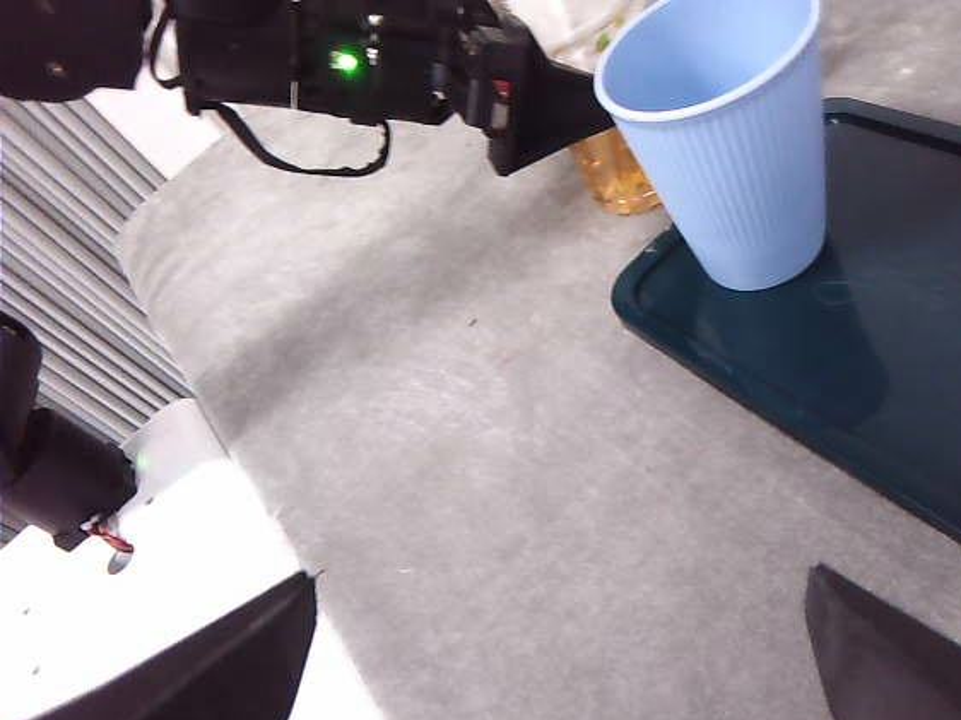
Distance from the end of the fingers to the blue cup seen at <708, 84>, please.
Answer: roughly 27.0 centimeters
How far ahead along the tool axis is the tray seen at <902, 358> from the TCP?
Answer: roughly 18.1 centimeters
